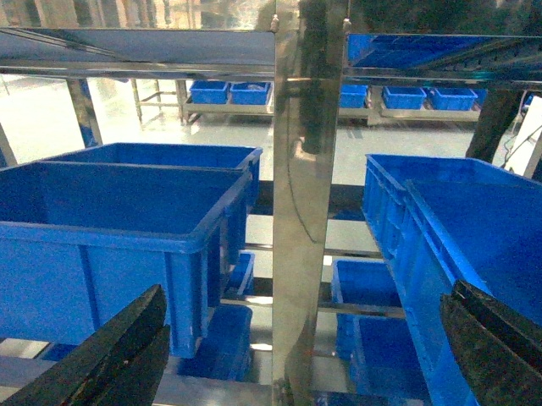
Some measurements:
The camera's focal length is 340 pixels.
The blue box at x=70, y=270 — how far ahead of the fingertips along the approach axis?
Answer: Close to 23.4 centimetres.
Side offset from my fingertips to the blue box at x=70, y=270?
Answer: It comes to 25.0 centimetres to the left.
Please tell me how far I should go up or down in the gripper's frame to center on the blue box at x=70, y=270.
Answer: Move the gripper 19.1 centimetres down.
